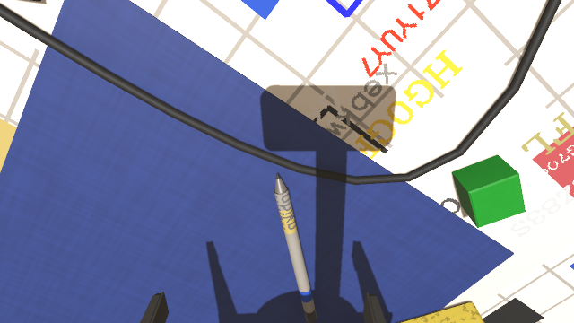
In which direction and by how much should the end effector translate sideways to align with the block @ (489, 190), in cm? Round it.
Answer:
10 centimeters right
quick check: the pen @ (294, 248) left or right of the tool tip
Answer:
right
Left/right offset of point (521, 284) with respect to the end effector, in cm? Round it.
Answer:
16 centimeters right
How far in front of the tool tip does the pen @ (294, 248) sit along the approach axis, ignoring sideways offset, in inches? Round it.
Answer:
2 inches
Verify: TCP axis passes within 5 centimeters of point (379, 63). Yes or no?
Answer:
no
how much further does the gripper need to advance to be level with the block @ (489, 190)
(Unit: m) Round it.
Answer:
0.04 meters
